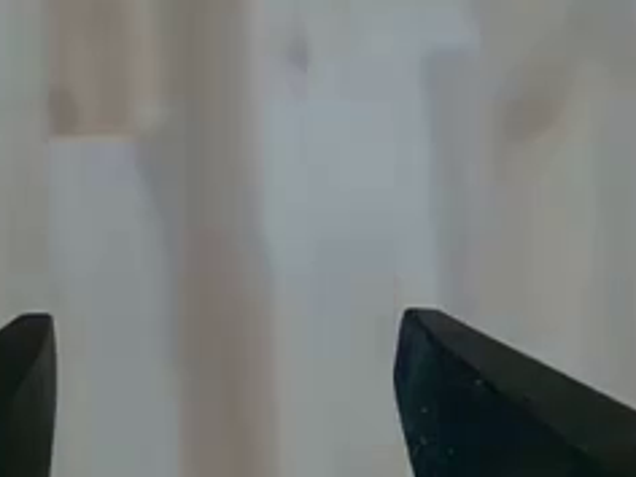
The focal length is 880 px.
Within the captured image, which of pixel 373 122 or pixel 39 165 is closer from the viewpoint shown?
pixel 39 165

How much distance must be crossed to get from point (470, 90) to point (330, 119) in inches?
2.33

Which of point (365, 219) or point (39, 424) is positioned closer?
point (39, 424)

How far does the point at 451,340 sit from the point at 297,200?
0.260 m

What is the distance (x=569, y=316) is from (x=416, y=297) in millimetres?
63

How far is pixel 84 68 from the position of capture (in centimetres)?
34.0

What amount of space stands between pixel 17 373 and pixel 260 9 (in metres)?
0.295

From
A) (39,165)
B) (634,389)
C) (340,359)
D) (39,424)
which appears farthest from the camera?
(634,389)

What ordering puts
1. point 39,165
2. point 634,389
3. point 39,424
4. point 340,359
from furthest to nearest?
point 634,389, point 340,359, point 39,165, point 39,424

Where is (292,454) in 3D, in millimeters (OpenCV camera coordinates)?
(-12, 85, 351)

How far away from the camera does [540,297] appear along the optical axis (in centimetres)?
37.6

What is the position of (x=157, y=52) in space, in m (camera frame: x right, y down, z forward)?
(-0.065, -0.075, 0.347)

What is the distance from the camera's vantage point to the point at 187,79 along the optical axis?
349 mm

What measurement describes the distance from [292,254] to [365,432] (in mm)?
75

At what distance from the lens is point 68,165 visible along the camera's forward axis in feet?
1.106

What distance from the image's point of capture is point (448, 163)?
371 mm

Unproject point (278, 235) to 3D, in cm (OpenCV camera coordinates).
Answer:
(-1.7, -0.1, 35.4)

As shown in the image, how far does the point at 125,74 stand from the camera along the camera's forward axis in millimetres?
344

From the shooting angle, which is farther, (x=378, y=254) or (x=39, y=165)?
(x=378, y=254)

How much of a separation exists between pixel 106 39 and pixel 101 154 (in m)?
0.048

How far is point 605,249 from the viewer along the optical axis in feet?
1.257

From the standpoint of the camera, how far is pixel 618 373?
38.1 centimetres

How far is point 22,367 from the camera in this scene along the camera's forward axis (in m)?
0.084
